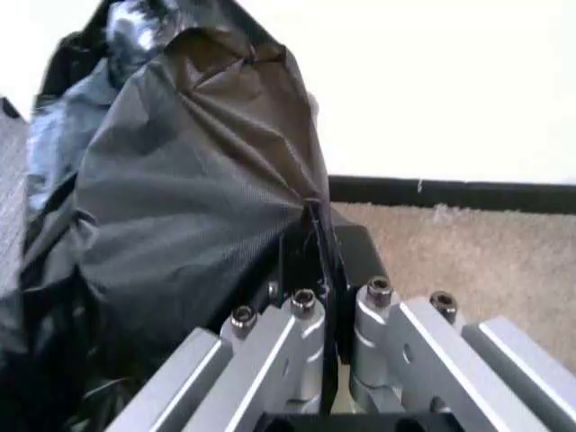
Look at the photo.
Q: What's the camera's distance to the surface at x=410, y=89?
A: 15.8 inches
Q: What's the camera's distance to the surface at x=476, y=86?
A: 14.9 inches
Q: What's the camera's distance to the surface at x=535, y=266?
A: 19.0 inches
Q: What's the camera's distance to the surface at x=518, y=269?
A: 19.0 inches
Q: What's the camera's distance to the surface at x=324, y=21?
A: 14.5 inches
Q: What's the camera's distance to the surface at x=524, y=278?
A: 18.7 inches
